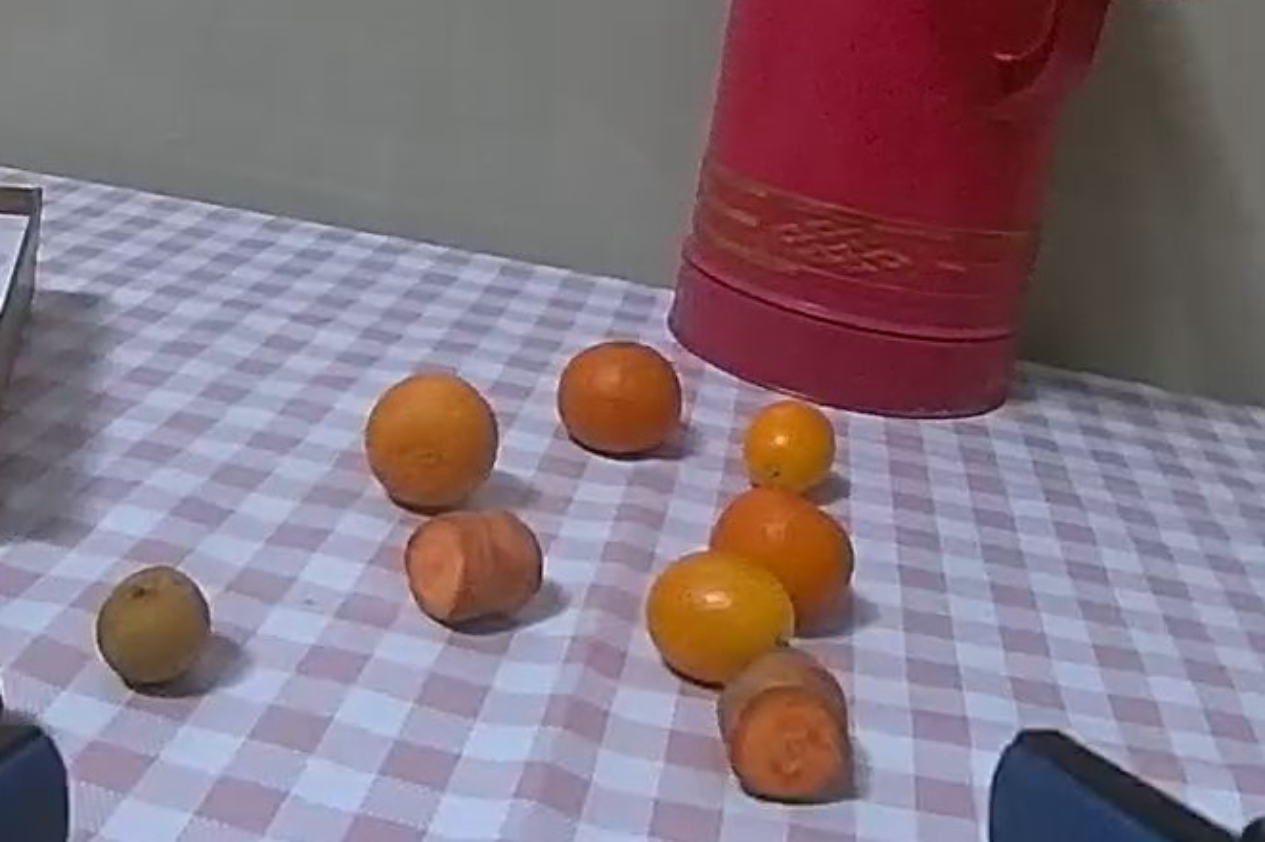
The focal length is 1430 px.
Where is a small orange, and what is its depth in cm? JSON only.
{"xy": [712, 609], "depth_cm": 34.5}
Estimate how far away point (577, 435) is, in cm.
48.6
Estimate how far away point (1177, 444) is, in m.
0.586
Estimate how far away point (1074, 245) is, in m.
0.680
